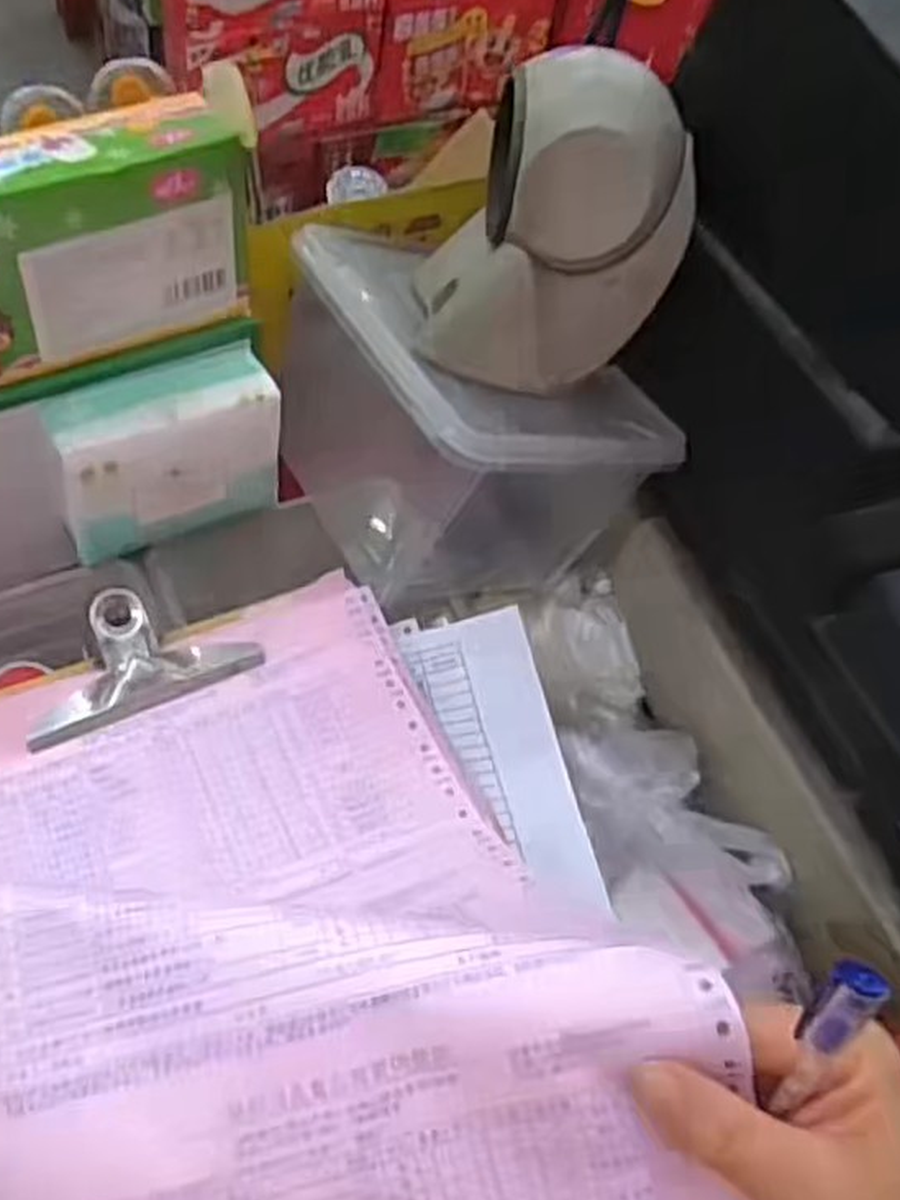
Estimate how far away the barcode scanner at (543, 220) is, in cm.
47.8
